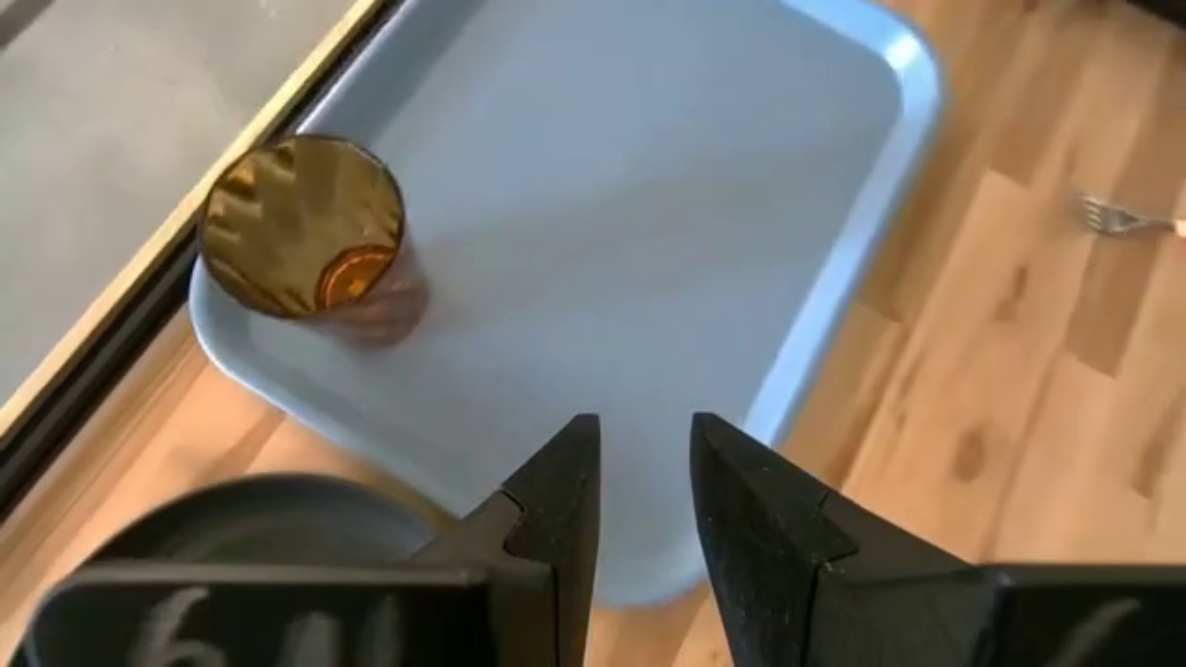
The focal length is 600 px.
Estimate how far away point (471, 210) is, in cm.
39.3
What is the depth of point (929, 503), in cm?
37.1
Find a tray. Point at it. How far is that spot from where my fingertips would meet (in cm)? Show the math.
Where the fingertips would meet: at (652, 443), depth ≈ 11.0 cm
Tray: at (612, 206), depth ≈ 40.2 cm
Ahead = object depth - fingertip depth = 40.2 - 11.0 = 29.2 cm
Right of the fingertips ≈ 0.0 cm
Down from the fingertips ≈ -10.7 cm
Total distance = sqrt(ahead^2 + right^2 + down^2) = sqrt(29.2^2 + 0.0^2 + (-10.7)^2) = 31.1 cm
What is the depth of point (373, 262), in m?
0.371
